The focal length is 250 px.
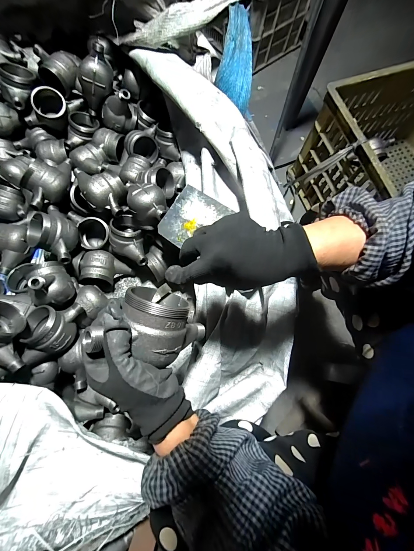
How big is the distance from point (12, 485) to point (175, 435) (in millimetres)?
286

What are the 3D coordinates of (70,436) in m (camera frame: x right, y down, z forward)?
(-0.218, 0.259, 0.401)

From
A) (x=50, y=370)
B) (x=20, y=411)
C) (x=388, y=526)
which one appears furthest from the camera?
(x=50, y=370)

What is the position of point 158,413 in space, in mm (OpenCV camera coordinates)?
(-47, 134, 242)

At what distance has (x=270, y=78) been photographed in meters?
1.038

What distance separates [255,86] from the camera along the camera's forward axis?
3.327 feet

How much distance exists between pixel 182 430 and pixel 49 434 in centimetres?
28.5

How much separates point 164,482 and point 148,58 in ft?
2.664

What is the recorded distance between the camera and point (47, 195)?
579 mm

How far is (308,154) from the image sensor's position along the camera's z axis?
30.62 inches

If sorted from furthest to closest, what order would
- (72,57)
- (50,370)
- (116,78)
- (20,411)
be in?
(116,78), (72,57), (50,370), (20,411)

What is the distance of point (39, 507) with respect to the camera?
0.346 metres

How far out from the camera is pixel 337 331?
755mm

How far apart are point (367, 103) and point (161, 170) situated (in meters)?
0.619

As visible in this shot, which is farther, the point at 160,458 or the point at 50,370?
the point at 50,370

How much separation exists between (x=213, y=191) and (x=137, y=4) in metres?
0.508

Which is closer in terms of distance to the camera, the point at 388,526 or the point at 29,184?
the point at 388,526

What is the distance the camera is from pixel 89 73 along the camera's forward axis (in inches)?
24.59

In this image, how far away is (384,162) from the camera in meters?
0.939

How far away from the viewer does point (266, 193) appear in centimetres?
50.3

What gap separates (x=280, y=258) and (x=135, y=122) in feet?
2.227

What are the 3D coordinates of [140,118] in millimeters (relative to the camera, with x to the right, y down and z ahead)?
(-192, -454, 725)

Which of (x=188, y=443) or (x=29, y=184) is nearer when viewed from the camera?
(x=188, y=443)
